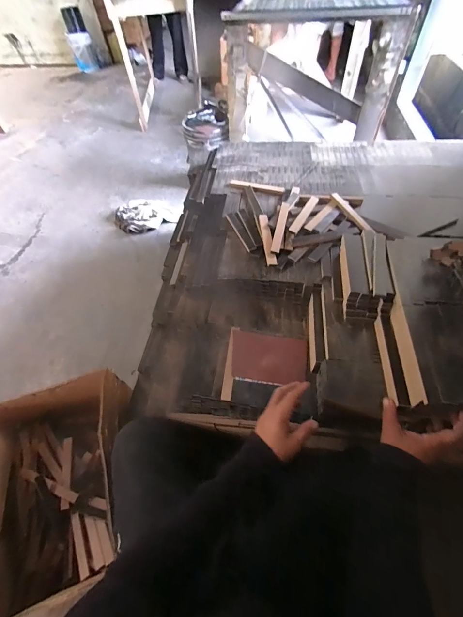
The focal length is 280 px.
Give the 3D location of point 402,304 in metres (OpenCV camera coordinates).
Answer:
(0.314, -0.008, 0.510)

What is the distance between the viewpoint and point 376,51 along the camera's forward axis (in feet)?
4.110

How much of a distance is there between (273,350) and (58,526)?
727 mm

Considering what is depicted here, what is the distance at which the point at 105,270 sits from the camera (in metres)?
1.490

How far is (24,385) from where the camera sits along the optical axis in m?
1.168

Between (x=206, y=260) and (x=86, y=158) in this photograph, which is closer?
(x=206, y=260)

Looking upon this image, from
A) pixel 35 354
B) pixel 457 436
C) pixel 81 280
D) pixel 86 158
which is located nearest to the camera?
pixel 457 436

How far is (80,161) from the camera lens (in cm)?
233.7

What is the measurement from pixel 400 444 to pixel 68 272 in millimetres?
1634

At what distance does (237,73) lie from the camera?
138.2 cm

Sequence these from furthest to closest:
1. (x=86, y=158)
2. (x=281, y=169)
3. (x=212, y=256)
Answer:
1. (x=86, y=158)
2. (x=281, y=169)
3. (x=212, y=256)

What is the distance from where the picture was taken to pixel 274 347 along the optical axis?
62.0 cm

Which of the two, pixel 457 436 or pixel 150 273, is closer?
pixel 457 436

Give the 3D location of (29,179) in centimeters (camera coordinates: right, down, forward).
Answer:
(-164.1, -104.6, 226.2)

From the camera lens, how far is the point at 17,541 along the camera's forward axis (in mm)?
700

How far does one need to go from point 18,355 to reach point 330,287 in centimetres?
137.4

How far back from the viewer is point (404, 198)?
31.40 inches

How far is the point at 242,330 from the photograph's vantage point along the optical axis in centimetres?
66.6

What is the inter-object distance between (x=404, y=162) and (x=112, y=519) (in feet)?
4.180

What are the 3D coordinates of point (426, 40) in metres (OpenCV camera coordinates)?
(1.290, -1.773, 1.839)

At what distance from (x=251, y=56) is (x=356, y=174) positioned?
96.1cm

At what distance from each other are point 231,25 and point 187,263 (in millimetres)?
1253

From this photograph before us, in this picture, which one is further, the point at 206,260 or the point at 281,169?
the point at 281,169
